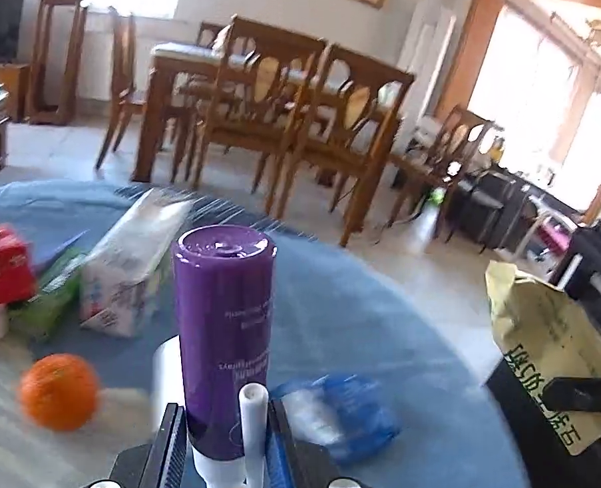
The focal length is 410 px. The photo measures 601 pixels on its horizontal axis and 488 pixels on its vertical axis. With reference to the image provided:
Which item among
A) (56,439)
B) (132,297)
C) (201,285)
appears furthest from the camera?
(132,297)

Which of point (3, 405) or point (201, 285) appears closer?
point (201, 285)

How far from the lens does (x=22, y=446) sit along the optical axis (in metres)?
0.14

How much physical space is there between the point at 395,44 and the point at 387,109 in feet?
7.07

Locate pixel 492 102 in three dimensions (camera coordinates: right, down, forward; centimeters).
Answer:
(213.8, -160.7, 399.5)

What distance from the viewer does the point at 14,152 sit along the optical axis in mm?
2141

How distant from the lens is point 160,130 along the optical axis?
6.807 ft

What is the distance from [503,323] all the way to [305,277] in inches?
8.26

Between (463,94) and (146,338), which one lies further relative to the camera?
(463,94)

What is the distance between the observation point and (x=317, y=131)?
226.6 centimetres

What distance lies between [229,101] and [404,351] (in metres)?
1.95

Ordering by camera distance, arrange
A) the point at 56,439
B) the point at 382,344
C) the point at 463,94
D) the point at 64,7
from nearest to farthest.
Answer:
the point at 56,439 → the point at 382,344 → the point at 64,7 → the point at 463,94

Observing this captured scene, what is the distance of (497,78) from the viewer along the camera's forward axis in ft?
12.71

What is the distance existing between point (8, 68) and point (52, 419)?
11.280ft

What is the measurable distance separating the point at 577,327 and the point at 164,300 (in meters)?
0.24

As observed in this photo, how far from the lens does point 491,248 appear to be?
348.0cm

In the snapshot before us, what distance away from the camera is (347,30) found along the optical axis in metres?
3.52

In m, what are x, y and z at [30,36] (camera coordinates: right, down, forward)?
(-2.053, -1.834, 2.523)

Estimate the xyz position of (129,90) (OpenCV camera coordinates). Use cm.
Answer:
(-97.2, -96.4, 220.5)

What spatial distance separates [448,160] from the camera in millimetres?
3054

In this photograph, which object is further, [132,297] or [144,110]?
[144,110]

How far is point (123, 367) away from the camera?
7.93 inches

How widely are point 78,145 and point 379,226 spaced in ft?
7.08
